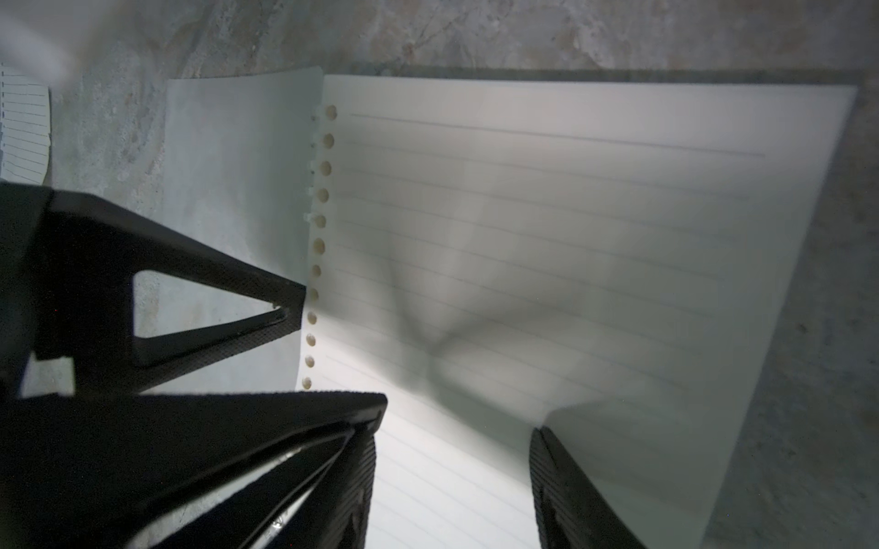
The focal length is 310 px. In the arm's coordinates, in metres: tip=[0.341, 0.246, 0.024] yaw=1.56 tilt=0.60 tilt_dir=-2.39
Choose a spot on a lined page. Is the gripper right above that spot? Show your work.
Lined page: pixel (556, 237)
Spot straight below the gripper: (473, 414)
Gap right in the image ≈ 0.028 m
Gap up in the image ≈ 0.060 m
Image right, in the arm's axes = (cos(yaw), sin(yaw)) = (cos(1.56), sin(1.56)) = (0.011, 1.000)
Image up, in the arm's axes = (-sin(yaw), cos(yaw)) = (-1.000, 0.011)
Move = gap right × image right + gap up × image up = 0.028 × (0.011, 1.000) + 0.060 × (-1.000, 0.011) = (-0.060, 0.029) m
Goal = tip + move = (0.341, 0.246) + (-0.060, 0.029) = (0.281, 0.275) m
Length of the move = √((-0.060)² + 0.029²) = 0.067 m
Lined up (within 0.02 m)? 0.067 ≥ 0.02, so no
